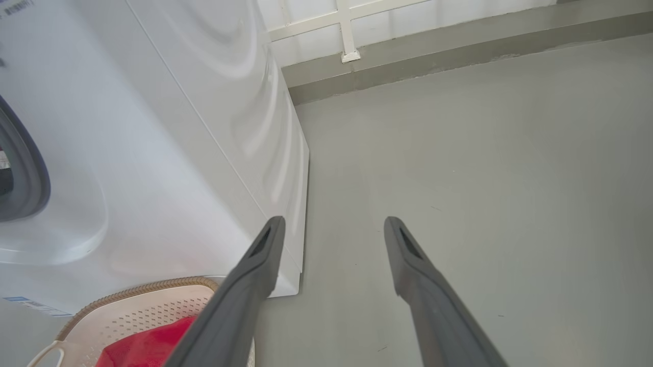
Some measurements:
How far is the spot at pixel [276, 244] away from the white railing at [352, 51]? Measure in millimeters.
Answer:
984
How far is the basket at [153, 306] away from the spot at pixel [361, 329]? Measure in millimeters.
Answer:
325
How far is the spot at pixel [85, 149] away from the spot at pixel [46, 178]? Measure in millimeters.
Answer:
106
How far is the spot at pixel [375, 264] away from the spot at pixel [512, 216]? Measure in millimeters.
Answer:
264
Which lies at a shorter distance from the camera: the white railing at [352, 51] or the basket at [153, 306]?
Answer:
basket
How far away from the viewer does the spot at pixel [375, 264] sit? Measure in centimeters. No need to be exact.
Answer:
45
